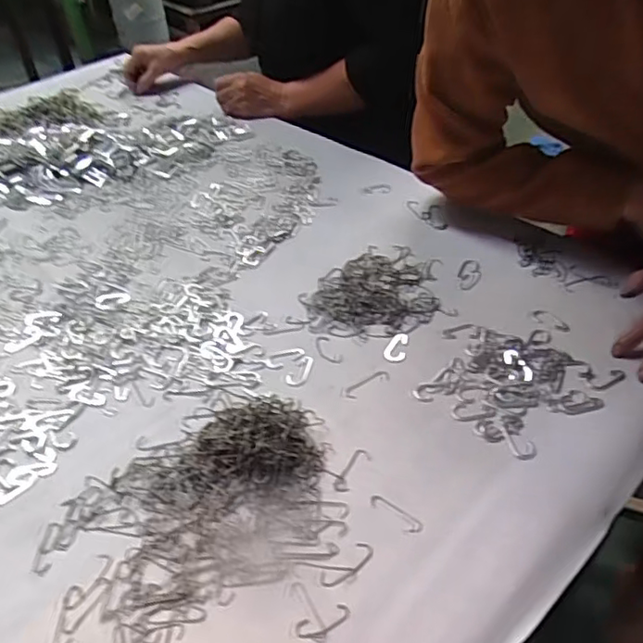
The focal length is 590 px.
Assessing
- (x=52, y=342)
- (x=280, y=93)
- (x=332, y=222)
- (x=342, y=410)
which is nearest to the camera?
(x=342, y=410)

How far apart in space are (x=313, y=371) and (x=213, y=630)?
23.3cm

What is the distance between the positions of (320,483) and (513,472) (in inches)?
5.95

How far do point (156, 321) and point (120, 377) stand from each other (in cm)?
7.5

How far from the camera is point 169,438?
50.6 cm

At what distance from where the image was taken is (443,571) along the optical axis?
1.341 ft

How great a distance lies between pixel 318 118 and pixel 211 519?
29.30 inches

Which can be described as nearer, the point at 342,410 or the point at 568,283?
the point at 342,410

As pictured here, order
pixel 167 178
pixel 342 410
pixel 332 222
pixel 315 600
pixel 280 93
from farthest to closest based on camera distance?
pixel 280 93 → pixel 167 178 → pixel 332 222 → pixel 342 410 → pixel 315 600

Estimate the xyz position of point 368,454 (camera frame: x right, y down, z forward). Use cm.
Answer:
(3.8, 10.8, 48.4)

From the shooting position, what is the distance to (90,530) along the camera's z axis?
1.483 ft

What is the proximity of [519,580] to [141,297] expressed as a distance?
46.3 cm

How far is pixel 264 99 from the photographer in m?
0.974

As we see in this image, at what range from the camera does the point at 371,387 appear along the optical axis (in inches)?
21.13

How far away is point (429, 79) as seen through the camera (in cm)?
60.0

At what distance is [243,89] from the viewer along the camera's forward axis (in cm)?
96.1

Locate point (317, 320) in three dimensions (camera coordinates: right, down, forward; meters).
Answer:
(-0.004, -0.001, 0.603)

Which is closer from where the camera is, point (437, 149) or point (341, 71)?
point (437, 149)

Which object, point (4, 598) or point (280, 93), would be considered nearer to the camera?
point (4, 598)

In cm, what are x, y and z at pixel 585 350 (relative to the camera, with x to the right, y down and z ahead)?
(24.3, 2.7, 54.7)

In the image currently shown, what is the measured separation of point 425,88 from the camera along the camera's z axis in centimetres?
61.5

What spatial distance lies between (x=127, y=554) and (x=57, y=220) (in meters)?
0.511

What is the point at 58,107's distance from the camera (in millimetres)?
1033
